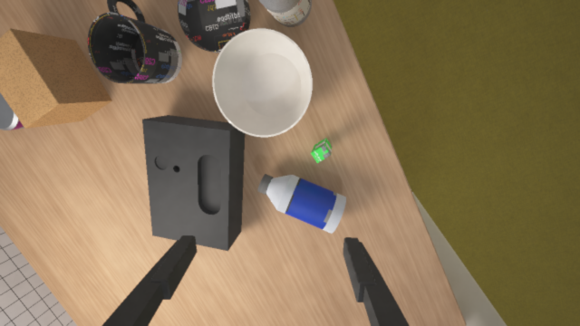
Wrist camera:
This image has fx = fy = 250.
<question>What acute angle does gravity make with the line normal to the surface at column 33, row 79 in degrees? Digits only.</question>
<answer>0</answer>
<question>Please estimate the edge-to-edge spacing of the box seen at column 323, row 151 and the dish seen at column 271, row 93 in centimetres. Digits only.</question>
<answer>4.3</answer>
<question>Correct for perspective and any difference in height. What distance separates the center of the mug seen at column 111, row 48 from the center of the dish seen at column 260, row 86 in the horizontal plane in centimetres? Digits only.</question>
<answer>18.9</answer>
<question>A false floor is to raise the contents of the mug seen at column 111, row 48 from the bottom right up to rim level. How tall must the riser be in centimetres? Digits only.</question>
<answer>7.7</answer>
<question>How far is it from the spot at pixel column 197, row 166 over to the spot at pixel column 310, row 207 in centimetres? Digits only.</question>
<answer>17.8</answer>
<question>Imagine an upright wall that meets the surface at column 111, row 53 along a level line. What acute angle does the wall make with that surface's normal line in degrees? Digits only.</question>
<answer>89</answer>
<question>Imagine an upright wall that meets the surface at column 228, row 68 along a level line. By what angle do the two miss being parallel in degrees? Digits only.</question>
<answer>21</answer>
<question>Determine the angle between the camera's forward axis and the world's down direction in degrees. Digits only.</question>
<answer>20</answer>
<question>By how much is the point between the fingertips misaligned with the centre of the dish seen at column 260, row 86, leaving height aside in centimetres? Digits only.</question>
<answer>10.1</answer>
